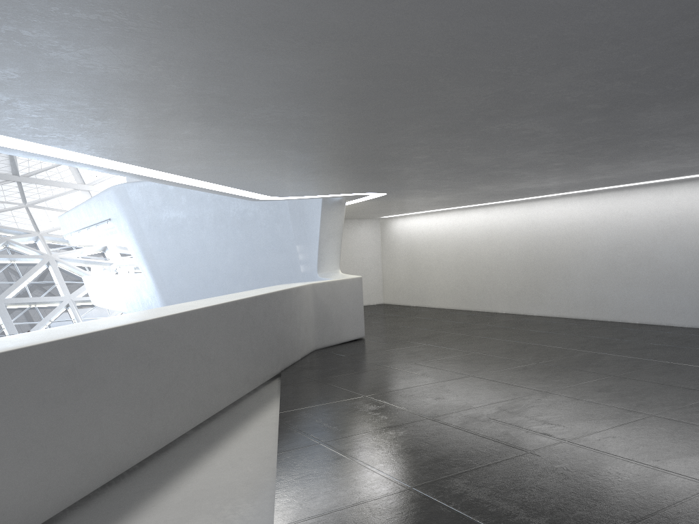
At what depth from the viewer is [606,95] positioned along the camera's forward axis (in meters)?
6.58

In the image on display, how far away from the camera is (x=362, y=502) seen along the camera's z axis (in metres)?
5.77

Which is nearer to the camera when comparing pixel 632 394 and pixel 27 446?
pixel 27 446

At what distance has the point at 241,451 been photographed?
7.78 m

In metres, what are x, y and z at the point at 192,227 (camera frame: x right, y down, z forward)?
(-6.07, -1.33, 23.44)

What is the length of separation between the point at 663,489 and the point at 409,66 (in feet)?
15.0

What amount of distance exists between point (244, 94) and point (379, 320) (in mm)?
16004

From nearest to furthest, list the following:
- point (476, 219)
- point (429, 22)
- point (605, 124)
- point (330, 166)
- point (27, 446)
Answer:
1. point (429, 22)
2. point (27, 446)
3. point (605, 124)
4. point (330, 166)
5. point (476, 219)

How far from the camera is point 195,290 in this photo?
77.1 feet

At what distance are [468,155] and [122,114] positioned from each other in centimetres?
604

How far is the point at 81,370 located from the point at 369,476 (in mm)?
3227

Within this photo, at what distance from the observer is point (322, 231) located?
1782 centimetres

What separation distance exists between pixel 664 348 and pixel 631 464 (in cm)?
766

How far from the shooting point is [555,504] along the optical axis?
5.53m

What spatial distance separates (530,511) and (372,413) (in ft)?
12.4

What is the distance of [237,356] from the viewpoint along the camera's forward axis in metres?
10.3

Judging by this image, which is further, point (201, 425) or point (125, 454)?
point (201, 425)

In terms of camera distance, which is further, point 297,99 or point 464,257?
point 464,257

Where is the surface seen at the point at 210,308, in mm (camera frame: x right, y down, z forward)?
(-2155, 726, 9393)

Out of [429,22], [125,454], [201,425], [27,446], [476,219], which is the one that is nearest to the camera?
[429,22]

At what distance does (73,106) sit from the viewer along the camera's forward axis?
5426 mm

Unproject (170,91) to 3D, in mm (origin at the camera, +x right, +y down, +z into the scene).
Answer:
(-1530, -1466, 5189)

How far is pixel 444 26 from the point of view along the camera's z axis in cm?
418
